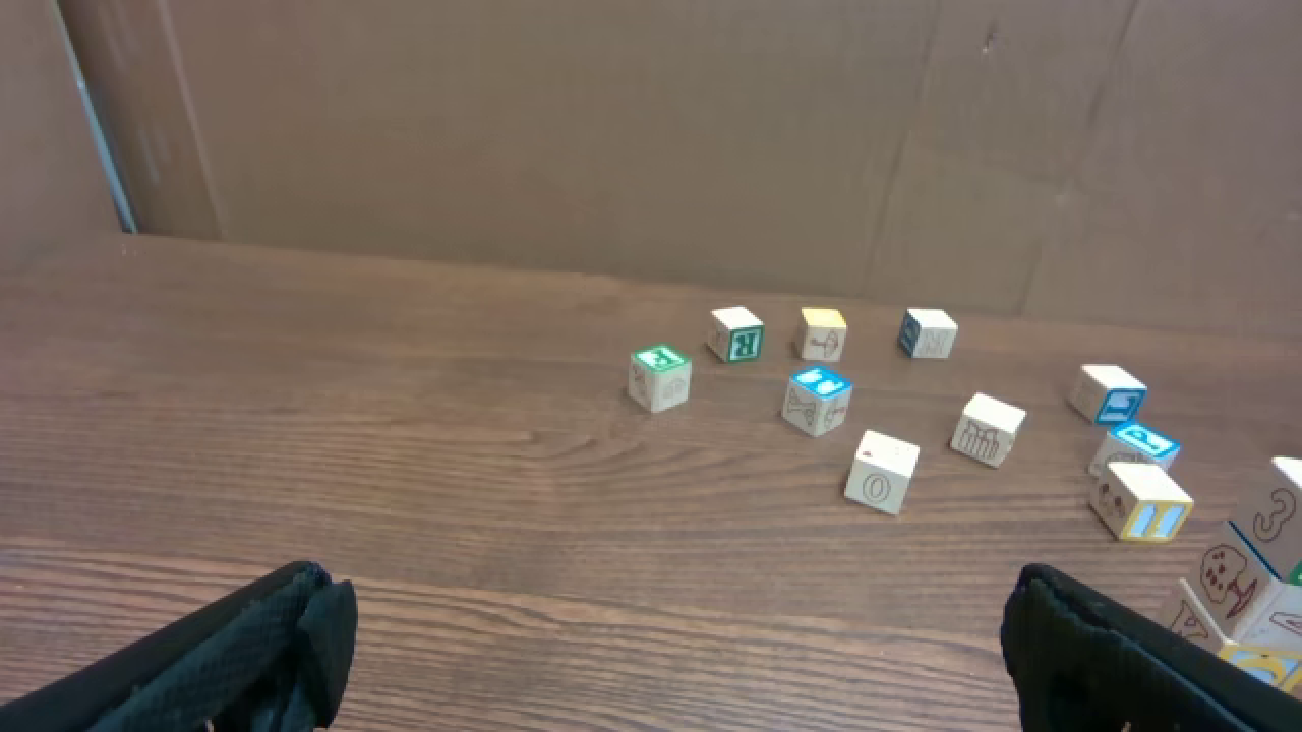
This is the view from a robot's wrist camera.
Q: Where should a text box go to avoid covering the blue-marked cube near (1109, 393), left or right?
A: Left
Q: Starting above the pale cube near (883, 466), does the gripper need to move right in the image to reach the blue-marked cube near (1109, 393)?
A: Yes
